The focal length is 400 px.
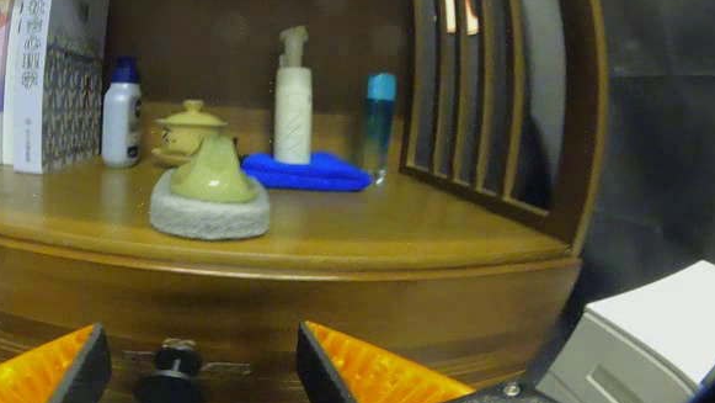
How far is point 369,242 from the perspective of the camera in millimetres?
258

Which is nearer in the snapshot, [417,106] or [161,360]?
[161,360]

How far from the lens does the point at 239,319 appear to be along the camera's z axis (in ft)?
0.663

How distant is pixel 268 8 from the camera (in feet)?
1.614

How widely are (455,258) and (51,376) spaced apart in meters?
0.225

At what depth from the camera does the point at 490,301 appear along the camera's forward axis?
254 millimetres

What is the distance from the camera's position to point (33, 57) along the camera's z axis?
0.252 meters

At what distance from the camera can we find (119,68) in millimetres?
350

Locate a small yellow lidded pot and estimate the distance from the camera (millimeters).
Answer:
(191, 132), 387 millimeters

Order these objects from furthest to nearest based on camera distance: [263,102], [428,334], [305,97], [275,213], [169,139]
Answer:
[263,102], [305,97], [169,139], [275,213], [428,334]

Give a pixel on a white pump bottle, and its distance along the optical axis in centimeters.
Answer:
[293, 97], 45.3 centimeters

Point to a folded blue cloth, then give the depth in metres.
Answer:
(307, 171), 0.394 metres

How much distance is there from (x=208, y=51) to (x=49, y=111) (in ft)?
0.841

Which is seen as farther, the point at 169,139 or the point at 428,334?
the point at 169,139

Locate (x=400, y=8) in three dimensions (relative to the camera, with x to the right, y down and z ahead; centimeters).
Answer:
(8.9, -32.1, 54.8)

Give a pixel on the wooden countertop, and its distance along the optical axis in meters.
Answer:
(388,231), 0.289 meters

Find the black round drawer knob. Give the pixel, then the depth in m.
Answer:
(170, 382), 0.164 m

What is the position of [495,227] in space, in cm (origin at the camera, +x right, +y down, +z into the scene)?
(11.9, 2.6, 32.9)

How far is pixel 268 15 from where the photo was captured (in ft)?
1.623

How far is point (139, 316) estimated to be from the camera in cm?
18.6

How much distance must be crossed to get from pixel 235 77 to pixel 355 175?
0.803 ft

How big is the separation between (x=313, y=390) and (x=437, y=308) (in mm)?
128
